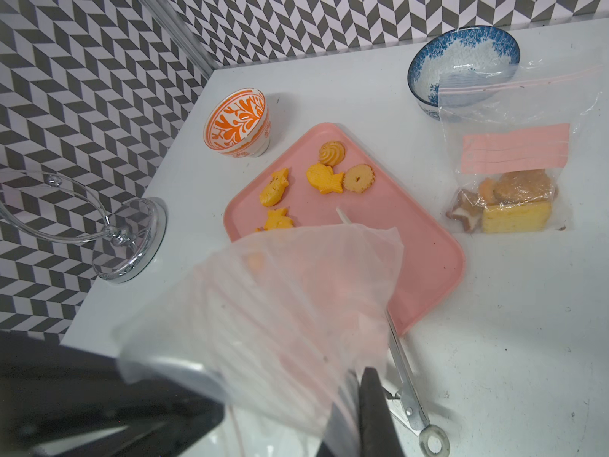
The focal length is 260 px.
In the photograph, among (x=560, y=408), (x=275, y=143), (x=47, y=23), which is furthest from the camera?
(x=47, y=23)

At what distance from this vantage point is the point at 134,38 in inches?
24.56

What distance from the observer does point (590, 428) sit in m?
0.16

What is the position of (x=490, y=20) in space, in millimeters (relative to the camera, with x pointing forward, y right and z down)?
(358, 283, -295)

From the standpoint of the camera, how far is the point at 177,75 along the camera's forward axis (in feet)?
2.29

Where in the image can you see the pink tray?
(408, 246)

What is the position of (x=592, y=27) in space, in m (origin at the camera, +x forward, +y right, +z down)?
(0.291, 0.381, -0.251)

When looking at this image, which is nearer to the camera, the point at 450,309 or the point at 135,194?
the point at 450,309

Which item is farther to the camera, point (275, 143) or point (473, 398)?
point (275, 143)

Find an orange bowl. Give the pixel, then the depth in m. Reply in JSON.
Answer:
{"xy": [238, 123], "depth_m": 0.491}

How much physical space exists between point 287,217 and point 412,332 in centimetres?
21.3

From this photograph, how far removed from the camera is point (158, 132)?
26.47 inches

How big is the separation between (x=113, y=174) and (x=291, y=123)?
408mm

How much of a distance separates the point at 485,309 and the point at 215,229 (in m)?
0.39

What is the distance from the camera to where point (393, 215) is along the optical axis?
0.30 meters

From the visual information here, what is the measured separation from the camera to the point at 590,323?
17.8 cm

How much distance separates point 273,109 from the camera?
507 mm

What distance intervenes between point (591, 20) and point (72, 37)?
2.741 ft

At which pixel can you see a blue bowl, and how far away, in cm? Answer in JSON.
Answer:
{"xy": [464, 59], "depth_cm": 34.8}

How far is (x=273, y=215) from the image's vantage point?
0.38 metres
